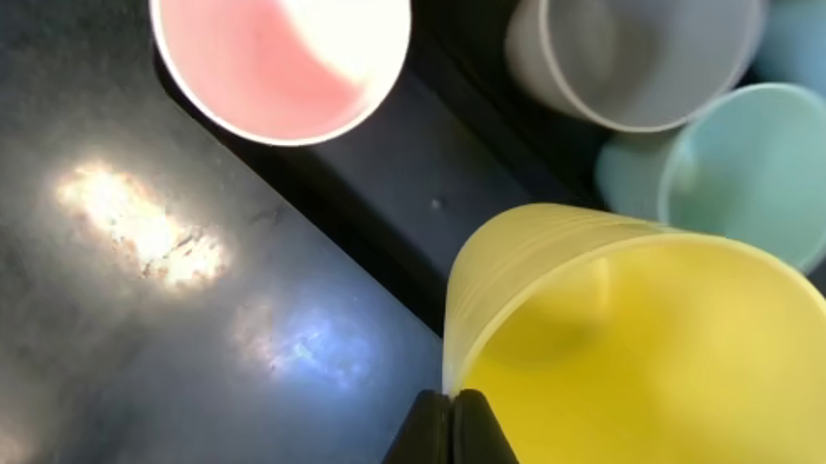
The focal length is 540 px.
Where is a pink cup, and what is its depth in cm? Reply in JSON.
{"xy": [282, 30], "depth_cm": 23.4}
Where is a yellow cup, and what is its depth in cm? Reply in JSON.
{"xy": [644, 342], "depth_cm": 15.8}
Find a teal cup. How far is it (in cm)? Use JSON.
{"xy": [786, 177], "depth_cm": 22.0}
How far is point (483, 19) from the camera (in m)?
0.259
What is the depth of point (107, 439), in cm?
27.7
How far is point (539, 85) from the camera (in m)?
0.230
